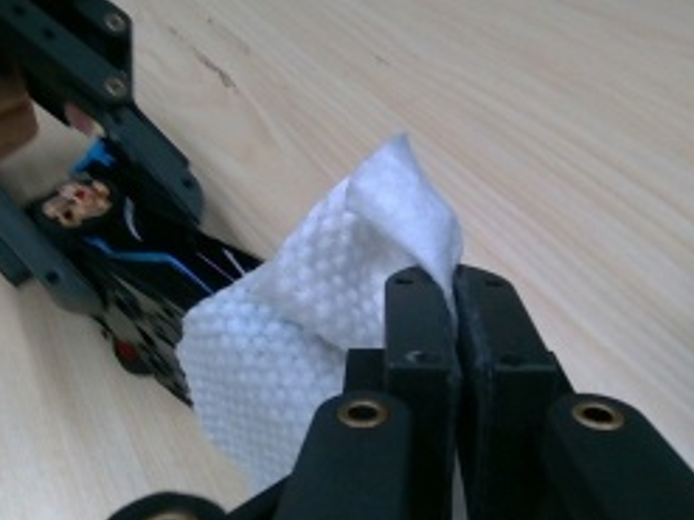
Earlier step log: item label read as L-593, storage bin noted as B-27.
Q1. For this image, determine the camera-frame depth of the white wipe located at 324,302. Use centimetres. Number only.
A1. 11.4

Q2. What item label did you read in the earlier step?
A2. The label was L-593.

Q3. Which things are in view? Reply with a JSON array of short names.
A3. ["white textured cloth", "black gripper jaws", "second dark gripper", "black object with blue and white markings", "light wood-grain surface"]

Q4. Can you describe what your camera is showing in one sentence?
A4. A black gripper is pinching a white textured cloth over a light wood-grain surface, while another dark gripper on the left is around a mostly black object with blue and white markings.

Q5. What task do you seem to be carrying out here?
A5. I seem to be wiping a dark object with a white cloth while another gripper holds it.

